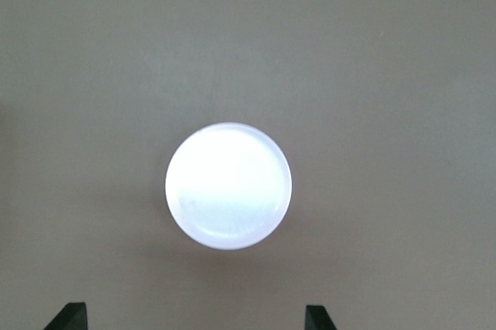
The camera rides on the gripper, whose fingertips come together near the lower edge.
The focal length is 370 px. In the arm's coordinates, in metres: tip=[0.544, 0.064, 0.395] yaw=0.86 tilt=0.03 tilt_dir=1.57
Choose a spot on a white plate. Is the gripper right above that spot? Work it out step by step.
White plate: pixel (227, 185)
Where the gripper would land: (208, 194)
Offset right in the image ~ 0.028 m
Offset up in the image ~ 0.014 m
Image right, in the arm's axes = (cos(yaw), sin(yaw)) = (cos(0.86), sin(0.86)) = (0.652, 0.758)
Image up, in the arm's axes = (-sin(yaw), cos(yaw)) = (-0.758, 0.652)
Move = offset right * image right + offset up * image up = 0.028 * (0.652, 0.758) + 0.014 * (-0.758, 0.652) = (0.008, 0.030) m
Goal = tip + move = (0.544, 0.064) + (0.008, 0.030) = (0.552, 0.094) m
Length of the move = sqrt(0.008**2 + 0.030**2) = 0.031 m
Lined up (within 0.02 m)? 0.031 >= 0.02, so no
